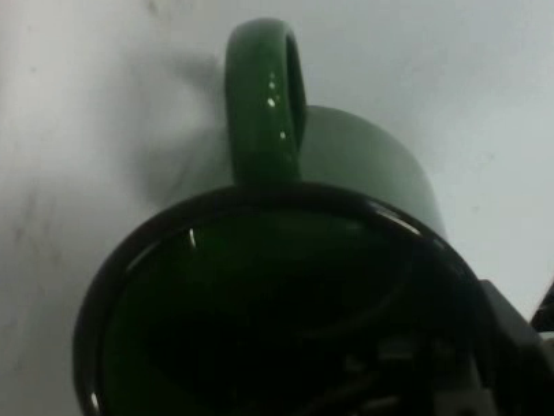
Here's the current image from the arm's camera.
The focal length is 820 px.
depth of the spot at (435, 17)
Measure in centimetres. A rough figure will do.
24 centimetres.

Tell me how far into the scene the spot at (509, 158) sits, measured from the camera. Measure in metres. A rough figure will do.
0.25 metres.

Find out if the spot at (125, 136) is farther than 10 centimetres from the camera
Yes.

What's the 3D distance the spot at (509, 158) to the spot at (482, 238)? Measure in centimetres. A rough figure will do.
3 centimetres.

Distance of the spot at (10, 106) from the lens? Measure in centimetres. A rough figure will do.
25 centimetres.

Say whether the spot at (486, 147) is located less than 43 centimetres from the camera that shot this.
Yes.

